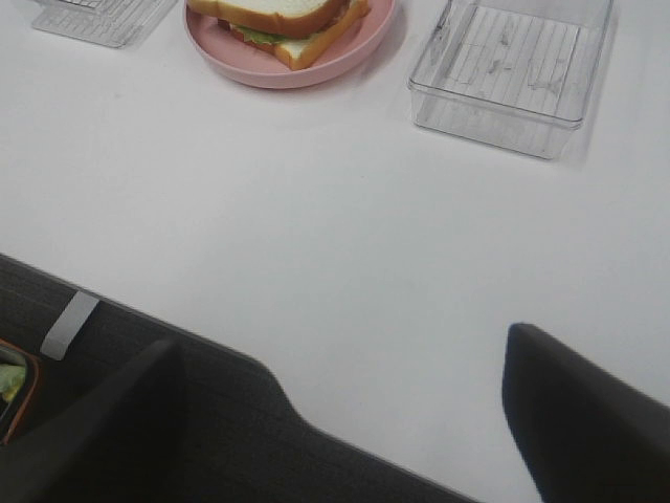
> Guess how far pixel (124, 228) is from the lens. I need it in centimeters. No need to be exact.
Approximately 42 centimeters
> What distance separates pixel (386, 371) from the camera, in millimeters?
Approximately 345 millimeters
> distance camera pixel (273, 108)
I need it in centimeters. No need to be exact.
Approximately 47 centimeters
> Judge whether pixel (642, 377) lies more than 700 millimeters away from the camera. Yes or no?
No
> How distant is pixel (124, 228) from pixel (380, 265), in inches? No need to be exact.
Approximately 8 inches
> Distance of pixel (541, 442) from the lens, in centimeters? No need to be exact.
Approximately 10 centimeters
